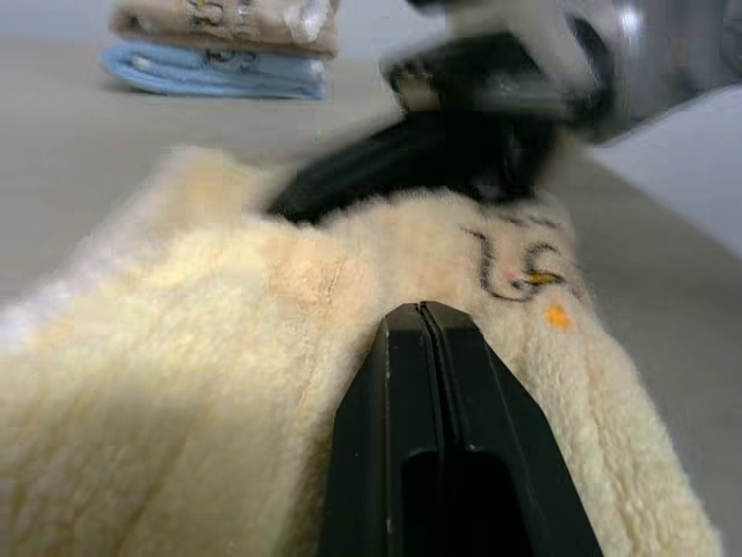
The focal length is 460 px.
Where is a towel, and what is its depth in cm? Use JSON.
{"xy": [155, 69], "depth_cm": 32.4}
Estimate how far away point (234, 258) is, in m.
0.103
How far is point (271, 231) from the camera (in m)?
0.115
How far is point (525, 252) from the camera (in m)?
0.128
